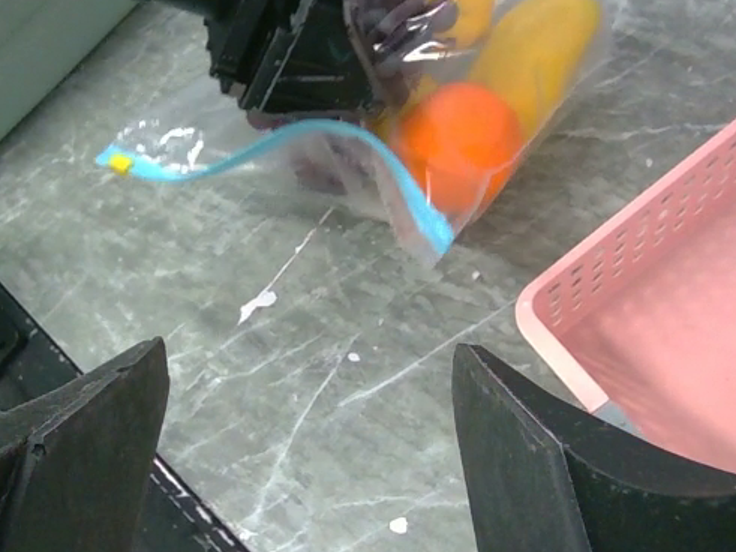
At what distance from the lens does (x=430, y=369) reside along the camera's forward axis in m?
0.41

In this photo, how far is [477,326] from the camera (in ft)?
1.35

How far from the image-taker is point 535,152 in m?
0.45

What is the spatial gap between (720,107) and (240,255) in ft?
1.11

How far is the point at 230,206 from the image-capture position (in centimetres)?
49.8

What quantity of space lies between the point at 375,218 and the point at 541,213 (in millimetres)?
112

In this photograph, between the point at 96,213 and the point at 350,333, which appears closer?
the point at 350,333

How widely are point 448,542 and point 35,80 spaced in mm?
521

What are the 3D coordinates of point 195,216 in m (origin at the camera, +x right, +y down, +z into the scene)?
(-0.135, -0.046, 0.503)

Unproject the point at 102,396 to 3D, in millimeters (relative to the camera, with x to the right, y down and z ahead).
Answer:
(-45, 20, 107)

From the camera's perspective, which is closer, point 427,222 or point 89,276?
point 427,222

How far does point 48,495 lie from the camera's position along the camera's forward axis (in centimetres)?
8.7

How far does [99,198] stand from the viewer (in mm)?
537

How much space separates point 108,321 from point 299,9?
306 mm

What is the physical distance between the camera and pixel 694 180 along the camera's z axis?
34.4cm

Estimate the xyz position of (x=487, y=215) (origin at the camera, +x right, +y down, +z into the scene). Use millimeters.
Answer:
(79, -41, 439)

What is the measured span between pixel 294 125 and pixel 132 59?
1.065 feet

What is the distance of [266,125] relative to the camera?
359 mm

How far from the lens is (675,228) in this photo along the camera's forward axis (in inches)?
14.92

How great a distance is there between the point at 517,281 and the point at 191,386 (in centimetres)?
23.3

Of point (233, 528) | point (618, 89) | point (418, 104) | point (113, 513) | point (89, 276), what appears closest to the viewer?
point (113, 513)

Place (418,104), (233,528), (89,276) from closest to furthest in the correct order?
(418,104) → (233,528) → (89,276)

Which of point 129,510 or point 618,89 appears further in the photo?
point 618,89
